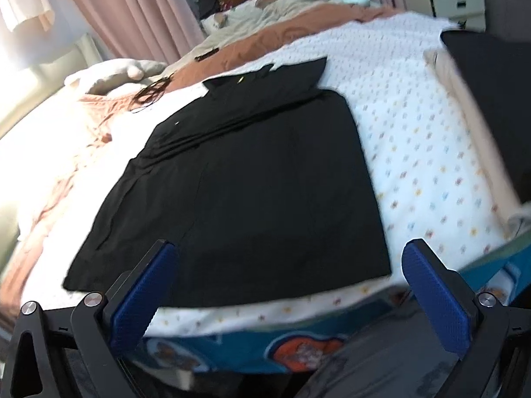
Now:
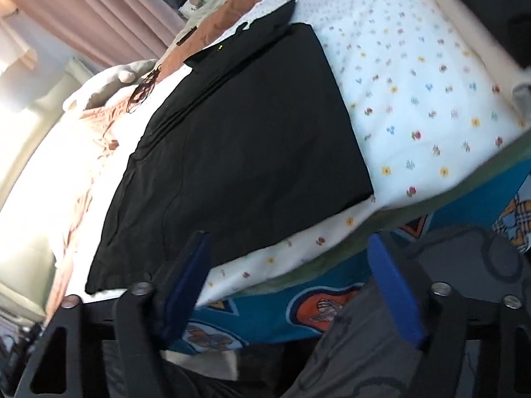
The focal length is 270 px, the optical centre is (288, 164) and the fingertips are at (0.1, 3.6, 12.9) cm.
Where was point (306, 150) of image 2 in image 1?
[339, 226]
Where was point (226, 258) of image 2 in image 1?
[248, 301]
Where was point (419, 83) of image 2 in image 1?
[438, 190]
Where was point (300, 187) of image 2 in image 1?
[330, 256]
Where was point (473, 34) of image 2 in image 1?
[489, 158]
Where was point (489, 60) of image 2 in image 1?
[496, 185]
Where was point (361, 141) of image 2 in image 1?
[386, 229]
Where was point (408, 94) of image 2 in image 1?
[428, 198]
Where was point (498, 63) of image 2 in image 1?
[503, 193]
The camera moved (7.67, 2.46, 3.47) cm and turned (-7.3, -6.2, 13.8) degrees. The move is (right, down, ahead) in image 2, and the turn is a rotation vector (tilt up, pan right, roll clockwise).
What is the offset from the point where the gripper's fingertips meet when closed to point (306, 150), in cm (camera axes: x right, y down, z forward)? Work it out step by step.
In image 1: (339, 226)
Lens distortion: small
With the camera's turn undone = (339, 226) rotated by (7.3, 6.2, -13.8) degrees = (378, 175)
Shift in x = 378 − 306 = 72 px
Pixels from centre = 378 − 288 = 90 px
Depth = (focal length × move right − pixels from centre × move ahead) / shift = (270 × 7.67 − 90 × 3.47) / 72 = (2070.9 − 312.3) / 72 = 1758.6 / 72 = 24.4 cm
Right of the camera = (x − centre x) × depth / focal length = (306 − 288) × 24.4 / 270 = 1.6 cm
Down from the camera = (y − centre y) × depth / focal length = (150 − 164) × 24.4 / 270 = -1.3 cm
Offset = (right, down, depth) − fingertips = (1.6, -1.3, 24.4) − (0.1, 3.6, 12.9) = (1.5, -4.9, 11.5) cm
Between the fingers? no
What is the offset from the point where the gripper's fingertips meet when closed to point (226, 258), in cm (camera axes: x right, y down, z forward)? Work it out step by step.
In image 1: (248, 301)
Lens distortion: large, but it has little effect on this depth
With the camera's turn undone = (248, 301) rotated by (7.3, 6.2, -13.8) degrees = (306, 262)
Shift in x = 306 − 226 = 80 px
Pixels from centre = 306 − 288 = 18 px
Depth = (focal length × move right − pixels from centre × move ahead) / shift = (270 × 7.67 − 18 × 3.47) / 80 = (2070.9 − 62.46) / 80 = 2008.44 / 80 = 25.1 cm
Right of the camera ≈ -6.1 cm
Down from the camera ≈ 9.3 cm
Offset = (right, down, depth) − fingertips = (-6.1, 9.3, 25.1) − (0.1, 3.6, 12.9) = (-6.2, 5.7, 12.2) cm
Between the fingers? no
